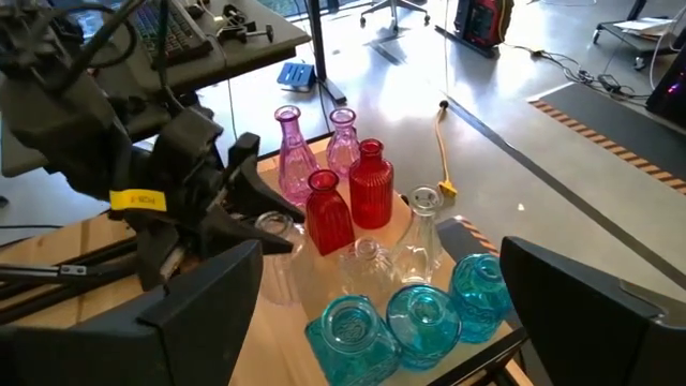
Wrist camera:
Input: Grasp planning: width of the red vase at [370, 169]? [cm]
Output: 5.5 cm
